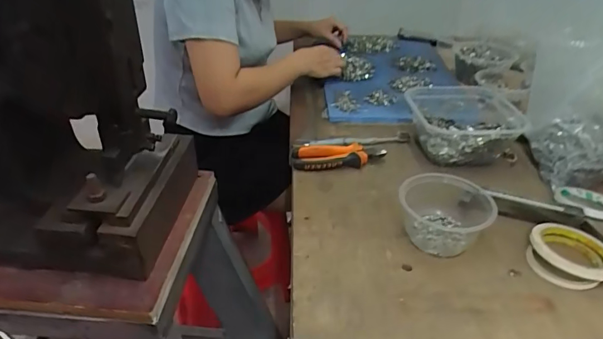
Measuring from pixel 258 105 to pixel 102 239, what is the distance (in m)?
0.442

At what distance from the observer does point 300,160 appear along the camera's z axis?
68.9 centimetres

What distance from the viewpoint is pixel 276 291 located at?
128.2cm

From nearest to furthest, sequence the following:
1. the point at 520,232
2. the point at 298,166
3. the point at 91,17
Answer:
the point at 91,17, the point at 520,232, the point at 298,166

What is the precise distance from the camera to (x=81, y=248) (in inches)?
20.51

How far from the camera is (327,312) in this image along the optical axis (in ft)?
1.528

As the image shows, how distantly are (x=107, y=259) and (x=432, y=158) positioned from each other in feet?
1.644

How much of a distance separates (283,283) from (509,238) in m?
0.811

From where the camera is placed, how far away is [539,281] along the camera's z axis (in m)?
0.508

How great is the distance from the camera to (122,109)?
1.710 ft

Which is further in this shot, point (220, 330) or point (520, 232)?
point (220, 330)

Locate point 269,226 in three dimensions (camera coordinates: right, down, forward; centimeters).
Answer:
(-10.2, 18.1, 138.7)

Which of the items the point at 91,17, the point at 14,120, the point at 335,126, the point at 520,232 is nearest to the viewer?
the point at 91,17

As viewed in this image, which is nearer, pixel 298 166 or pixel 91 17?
pixel 91 17

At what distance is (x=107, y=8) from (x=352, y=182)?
399 millimetres

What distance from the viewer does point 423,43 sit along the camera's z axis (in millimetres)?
1163

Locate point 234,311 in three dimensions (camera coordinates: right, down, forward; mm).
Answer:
(-144, 308, 939)

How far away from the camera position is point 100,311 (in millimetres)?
512

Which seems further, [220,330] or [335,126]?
[220,330]

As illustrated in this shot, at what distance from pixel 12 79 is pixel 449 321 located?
0.526 m

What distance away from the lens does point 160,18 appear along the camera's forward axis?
837mm

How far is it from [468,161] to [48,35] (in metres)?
0.600

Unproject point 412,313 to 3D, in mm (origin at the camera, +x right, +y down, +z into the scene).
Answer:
(120, 155, 467)
